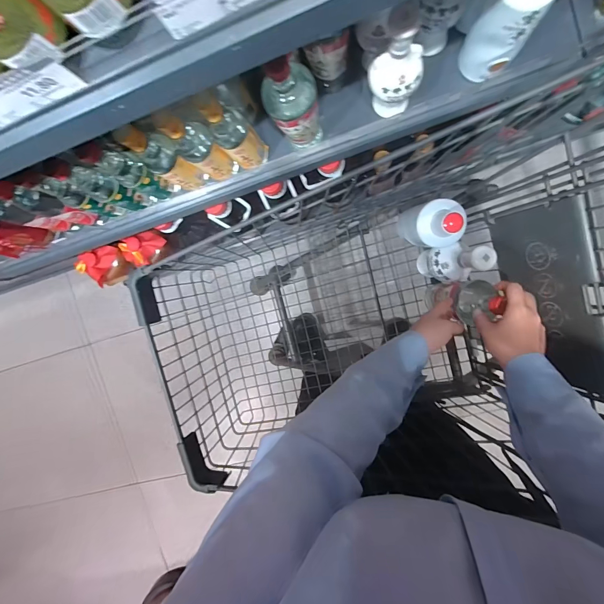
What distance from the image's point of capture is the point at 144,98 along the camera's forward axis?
313 millimetres

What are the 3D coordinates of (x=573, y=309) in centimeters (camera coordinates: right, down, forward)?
(35.1, 0.9, 43.5)

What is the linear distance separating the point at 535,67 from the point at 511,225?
9.68 inches

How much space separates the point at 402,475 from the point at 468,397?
275 millimetres

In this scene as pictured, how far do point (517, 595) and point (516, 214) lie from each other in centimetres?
45.7

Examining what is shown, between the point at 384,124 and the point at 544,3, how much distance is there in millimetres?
236

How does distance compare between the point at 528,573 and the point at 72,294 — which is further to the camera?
the point at 72,294

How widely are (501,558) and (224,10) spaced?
436 mm

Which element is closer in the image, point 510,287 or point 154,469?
point 510,287

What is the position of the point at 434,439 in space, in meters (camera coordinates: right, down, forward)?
(0.217, 0.225, 0.552)

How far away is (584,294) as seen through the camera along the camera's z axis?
418 millimetres

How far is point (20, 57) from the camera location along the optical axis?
0.27 meters

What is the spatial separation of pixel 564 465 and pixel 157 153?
0.67 m

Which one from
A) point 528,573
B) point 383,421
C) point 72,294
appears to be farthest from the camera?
point 72,294

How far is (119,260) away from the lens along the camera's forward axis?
3.147 ft

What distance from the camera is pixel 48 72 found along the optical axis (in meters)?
0.28

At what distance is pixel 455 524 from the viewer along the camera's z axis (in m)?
0.23

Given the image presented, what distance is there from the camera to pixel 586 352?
0.44m

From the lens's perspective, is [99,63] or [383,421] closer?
[99,63]

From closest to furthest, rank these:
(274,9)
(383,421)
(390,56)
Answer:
1. (274,9)
2. (383,421)
3. (390,56)

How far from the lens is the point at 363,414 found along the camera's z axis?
360 mm

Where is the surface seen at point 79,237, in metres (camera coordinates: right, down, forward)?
(-0.455, -0.132, 0.689)

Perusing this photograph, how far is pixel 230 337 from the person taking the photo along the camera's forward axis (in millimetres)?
732
